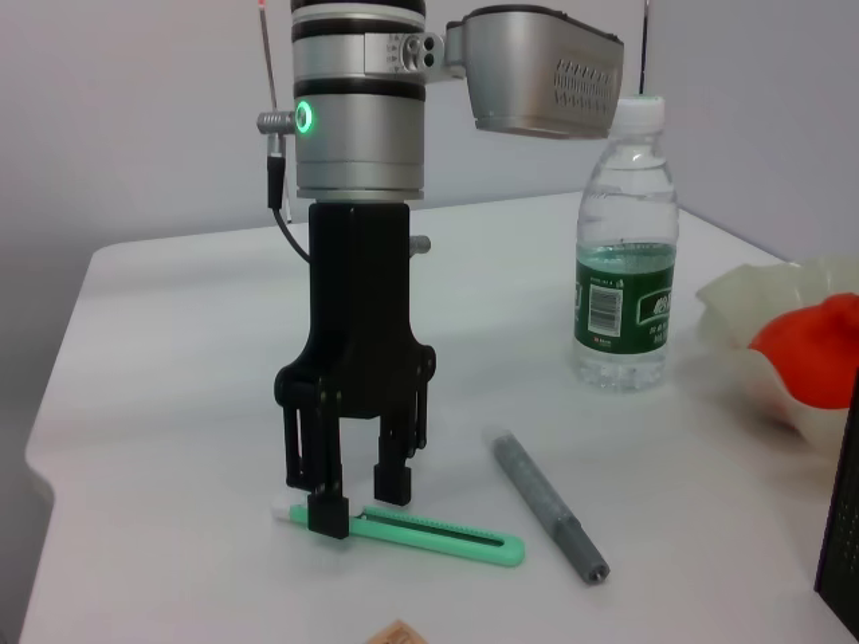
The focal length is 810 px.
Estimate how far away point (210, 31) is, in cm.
78.9
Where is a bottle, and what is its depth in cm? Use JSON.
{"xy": [627, 256], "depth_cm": 48.5}
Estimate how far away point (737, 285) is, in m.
0.539
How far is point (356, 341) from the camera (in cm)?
34.4
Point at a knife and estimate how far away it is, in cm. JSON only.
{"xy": [443, 541], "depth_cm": 38.4}
